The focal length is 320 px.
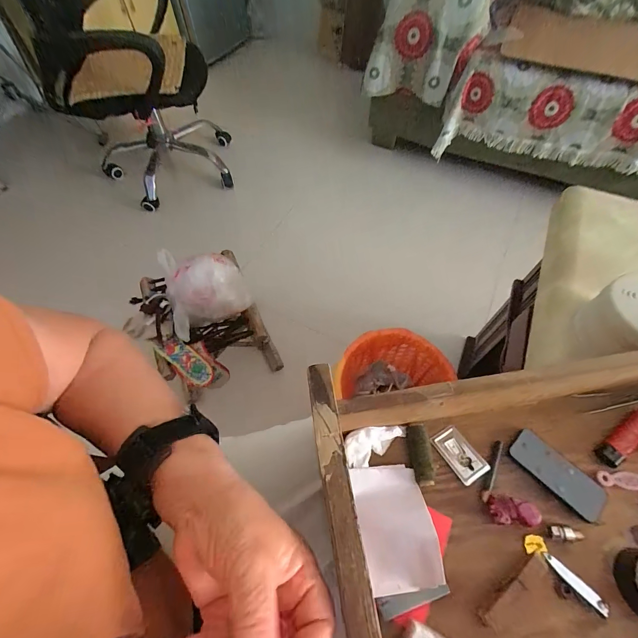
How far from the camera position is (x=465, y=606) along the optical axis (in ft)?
0.885

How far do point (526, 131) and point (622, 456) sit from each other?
1.283 metres

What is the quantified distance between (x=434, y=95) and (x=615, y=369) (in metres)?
1.363

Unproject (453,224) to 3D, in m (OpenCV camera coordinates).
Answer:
(0.642, -0.452, 1.540)

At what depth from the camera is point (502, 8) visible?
1433 millimetres

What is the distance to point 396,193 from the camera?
158.2 cm

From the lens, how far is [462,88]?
1.179 meters

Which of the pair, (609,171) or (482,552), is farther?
(609,171)

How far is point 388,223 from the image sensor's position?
1.657 metres

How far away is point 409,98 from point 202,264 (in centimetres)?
122.4

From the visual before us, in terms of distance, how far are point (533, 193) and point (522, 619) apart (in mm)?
1459

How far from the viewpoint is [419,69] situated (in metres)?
1.236

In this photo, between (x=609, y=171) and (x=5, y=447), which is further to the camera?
(x=609, y=171)

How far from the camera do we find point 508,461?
1.076 ft

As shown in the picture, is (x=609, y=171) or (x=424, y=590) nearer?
(x=424, y=590)

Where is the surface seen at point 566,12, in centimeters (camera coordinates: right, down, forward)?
(97.5, -120.7, 127.3)

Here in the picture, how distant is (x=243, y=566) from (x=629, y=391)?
0.437 m

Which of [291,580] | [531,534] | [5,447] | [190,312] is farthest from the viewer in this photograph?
[190,312]

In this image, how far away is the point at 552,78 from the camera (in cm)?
107.3

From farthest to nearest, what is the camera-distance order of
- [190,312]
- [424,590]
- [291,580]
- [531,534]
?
1. [190,312]
2. [531,534]
3. [424,590]
4. [291,580]

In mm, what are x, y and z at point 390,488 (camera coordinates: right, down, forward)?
(69, 163, 311)

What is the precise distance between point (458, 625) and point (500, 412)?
0.637 feet

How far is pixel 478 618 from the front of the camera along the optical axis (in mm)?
266
